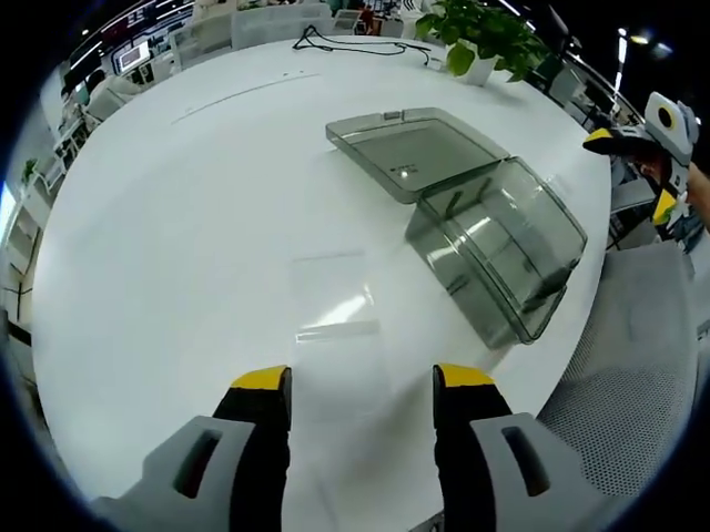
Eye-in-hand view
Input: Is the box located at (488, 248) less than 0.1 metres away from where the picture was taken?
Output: no
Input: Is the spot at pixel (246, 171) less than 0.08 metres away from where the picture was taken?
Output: no
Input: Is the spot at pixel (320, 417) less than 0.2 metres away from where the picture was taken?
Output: yes
